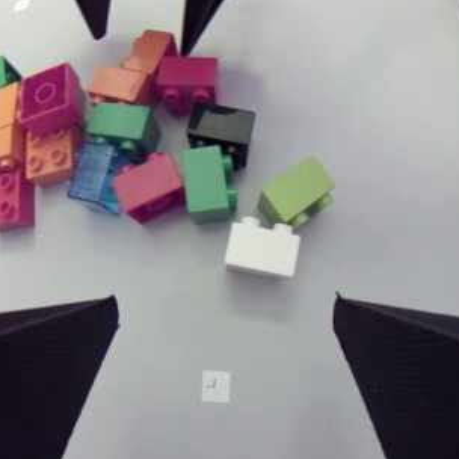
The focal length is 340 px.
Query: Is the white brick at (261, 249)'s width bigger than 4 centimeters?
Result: No
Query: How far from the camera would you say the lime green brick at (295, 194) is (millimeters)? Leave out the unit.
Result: 157
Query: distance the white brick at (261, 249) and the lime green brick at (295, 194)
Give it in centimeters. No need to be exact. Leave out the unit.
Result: 3
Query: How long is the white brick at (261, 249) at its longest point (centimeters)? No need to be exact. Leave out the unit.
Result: 3
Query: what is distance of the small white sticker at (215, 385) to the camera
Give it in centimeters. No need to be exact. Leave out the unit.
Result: 17
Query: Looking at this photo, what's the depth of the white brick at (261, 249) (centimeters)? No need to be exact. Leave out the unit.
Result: 15
